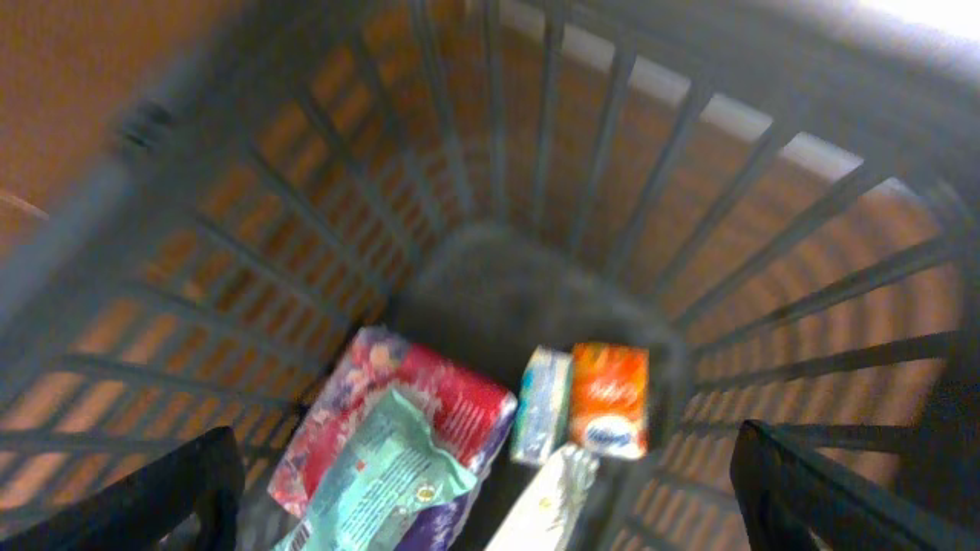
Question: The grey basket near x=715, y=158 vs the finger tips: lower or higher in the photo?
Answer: higher

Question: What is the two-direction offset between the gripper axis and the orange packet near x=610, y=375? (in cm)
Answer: 8.4 cm to the right / 14.4 cm down

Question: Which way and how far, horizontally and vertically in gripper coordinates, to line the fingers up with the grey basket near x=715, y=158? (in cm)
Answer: 10.3 cm to the right / 2.1 cm up

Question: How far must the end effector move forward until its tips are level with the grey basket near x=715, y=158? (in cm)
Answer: 15.6 cm

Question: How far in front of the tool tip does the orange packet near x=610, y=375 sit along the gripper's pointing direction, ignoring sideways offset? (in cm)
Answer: 21.2 cm

